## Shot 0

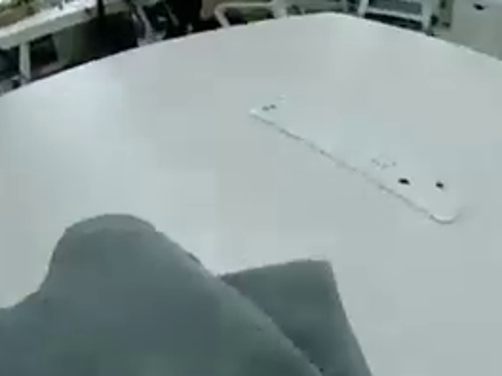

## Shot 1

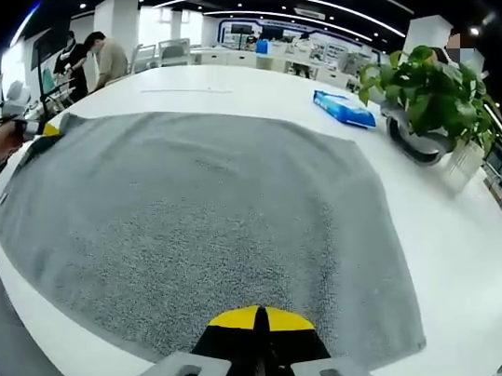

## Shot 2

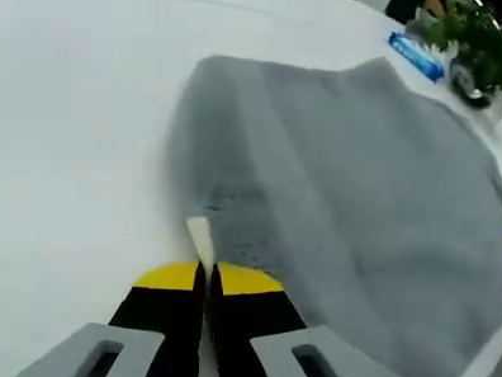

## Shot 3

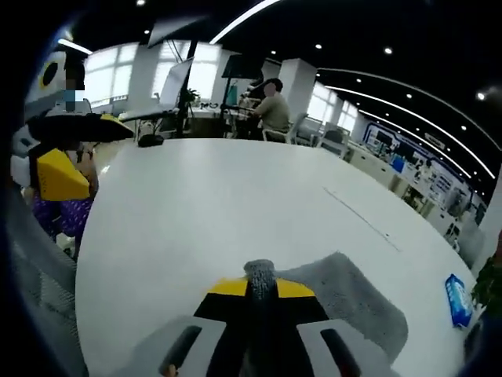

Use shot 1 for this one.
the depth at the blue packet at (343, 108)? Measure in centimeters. About 39.4 cm.
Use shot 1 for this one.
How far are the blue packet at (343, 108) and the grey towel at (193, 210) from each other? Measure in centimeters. About 40.6 cm.
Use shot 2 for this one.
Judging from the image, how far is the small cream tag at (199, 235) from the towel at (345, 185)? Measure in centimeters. About 10.8 cm.
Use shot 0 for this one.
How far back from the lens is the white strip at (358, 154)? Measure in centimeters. About 38.0 cm.
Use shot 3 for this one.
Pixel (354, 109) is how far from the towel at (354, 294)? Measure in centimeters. About 749.0 cm.
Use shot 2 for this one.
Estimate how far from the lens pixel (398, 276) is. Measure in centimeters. About 15.5 cm.
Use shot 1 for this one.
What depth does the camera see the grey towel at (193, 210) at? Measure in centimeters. About 16.2 cm.
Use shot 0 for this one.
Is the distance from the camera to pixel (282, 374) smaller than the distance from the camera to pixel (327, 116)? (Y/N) Y.
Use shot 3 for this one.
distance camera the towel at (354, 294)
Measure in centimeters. About 13.8 cm.
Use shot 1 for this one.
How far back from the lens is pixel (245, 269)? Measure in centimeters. About 12.6 cm.
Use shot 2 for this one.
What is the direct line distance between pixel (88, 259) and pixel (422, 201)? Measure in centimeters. About 24.5 cm.
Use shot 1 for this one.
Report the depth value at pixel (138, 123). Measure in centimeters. About 29.7 cm.
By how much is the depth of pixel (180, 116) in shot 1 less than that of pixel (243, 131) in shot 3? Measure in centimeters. 183.0 cm.
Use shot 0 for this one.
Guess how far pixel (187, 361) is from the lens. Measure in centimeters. About 16.2 cm.
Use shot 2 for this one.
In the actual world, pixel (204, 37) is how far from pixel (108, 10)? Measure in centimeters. About 13.2 cm.
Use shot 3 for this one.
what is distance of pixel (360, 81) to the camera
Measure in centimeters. About 305.8 cm.
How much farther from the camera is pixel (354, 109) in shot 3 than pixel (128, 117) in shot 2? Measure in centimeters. 509.5 cm.
